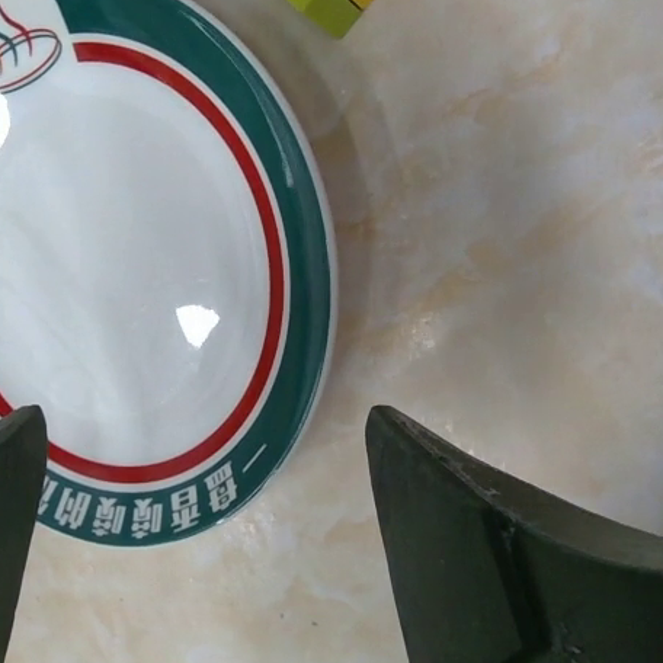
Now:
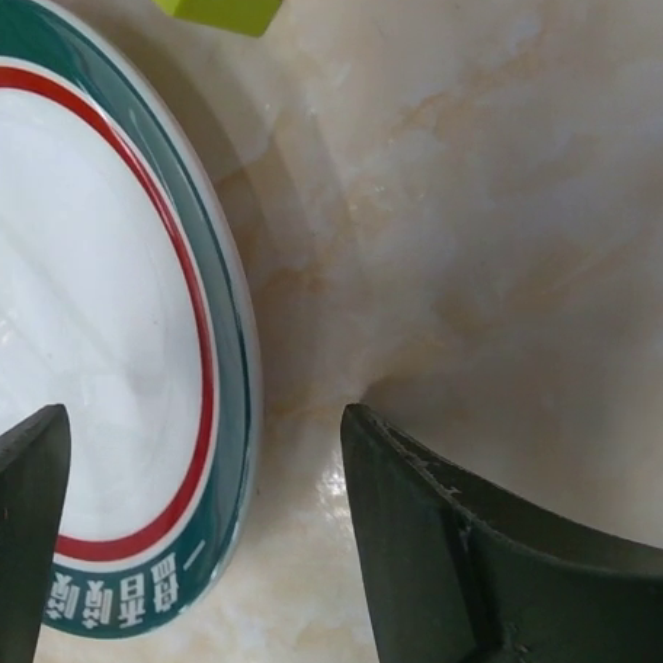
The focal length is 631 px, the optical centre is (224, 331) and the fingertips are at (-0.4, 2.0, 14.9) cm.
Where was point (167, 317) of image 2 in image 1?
[233, 265]
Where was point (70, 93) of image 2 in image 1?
[169, 69]
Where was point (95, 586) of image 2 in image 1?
[143, 503]
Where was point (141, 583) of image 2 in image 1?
[194, 493]
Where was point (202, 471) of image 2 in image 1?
[263, 390]
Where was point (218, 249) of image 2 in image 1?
[313, 205]
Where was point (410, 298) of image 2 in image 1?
[447, 244]
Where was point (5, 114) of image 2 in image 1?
[92, 84]
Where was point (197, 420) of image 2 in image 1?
[258, 350]
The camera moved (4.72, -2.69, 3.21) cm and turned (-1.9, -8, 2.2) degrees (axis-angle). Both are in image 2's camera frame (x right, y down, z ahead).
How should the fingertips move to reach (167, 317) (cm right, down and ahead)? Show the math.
Match in image 1: (233, 265)
Lens distortion: small
Corrected for the turn = (233, 265) rotated by (1.9, 8, -2.2) degrees = (319, 241)
Disparity in x = 319 - 167 = 152 px
Pixels from centre = 319 - 224 = 95 px
Depth = (focal length * move right - pixels from centre * move ahead) / disparity = (631 * 4.72 - 95 * 3.21) / 152 = (2978.32 - 304.95) / 152 = 2673.37 / 152 = 17.6 cm
Right of the camera = (x - centre x) * depth / focal length = (167 - 224) * 17.6 / 631 = -1.6 cm
Down from the camera = (y - centre y) * depth / focal length = (317 - 331) * 17.6 / 631 = -0.4 cm
Offset = (right, down, depth) - fingertips = (-1.6, -0.4, 17.6) - (-0.4, 2.0, 14.9) = (-1.2, -2.4, 2.7) cm
Between the fingers? no
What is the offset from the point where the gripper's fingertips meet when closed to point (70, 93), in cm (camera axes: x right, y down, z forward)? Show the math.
Match in image 1: (169, 69)
Lens distortion: small
Corrected for the turn = (169, 69) rotated by (1.9, 8, -2.2) degrees = (247, 46)
Disparity in x = 247 - 70 = 177 px
Pixels from centre = 247 - 224 = 23 px
Depth = (focal length * move right - pixels from centre * move ahead) / disparity = (631 * 4.72 - 23 * 3.21) / 177 = (2978.32 - 73.83) / 177 = 2904.49 / 177 = 16.4 cm
Right of the camera = (x - centre x) * depth / focal length = (70 - 224) * 16.4 / 631 = -4.0 cm
Down from the camera = (y - centre y) * depth / focal length = (93 - 331) * 16.4 / 631 = -6.2 cm
Offset = (right, down, depth) - fingertips = (-4.0, -6.2, 16.4) - (-0.4, 2.0, 14.9) = (-3.6, -8.2, 1.5) cm
Between the fingers? no
